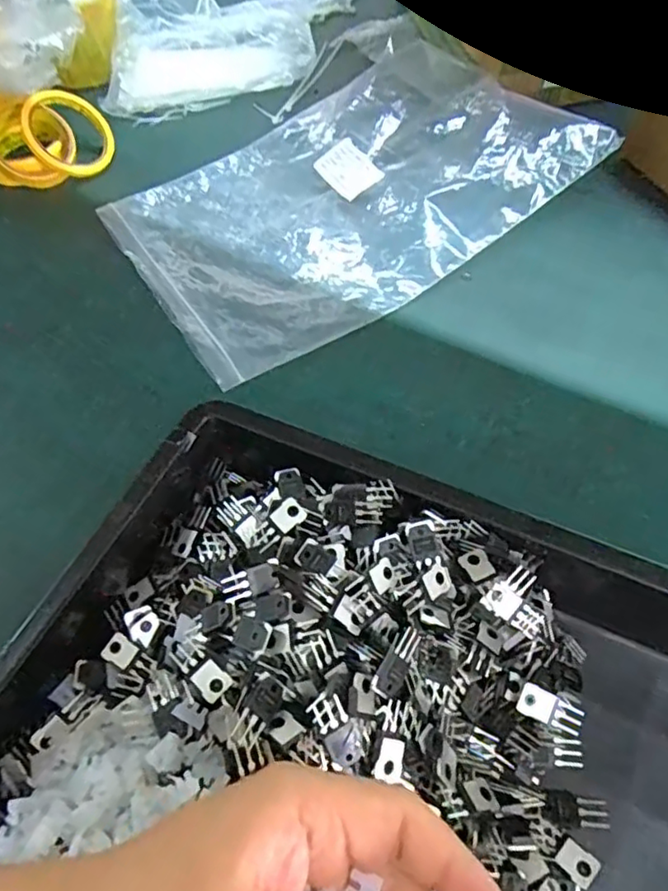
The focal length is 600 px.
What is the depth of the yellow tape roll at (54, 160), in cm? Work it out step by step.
Edge pixels: (22, 134), (113, 134)
Real size ≈ 10.1 cm
Size in pixels = 113 - 22 = 91 px
Depth = focal length × real size / size in pixels = 600 × 10.1 / 91 = 66.6 cm
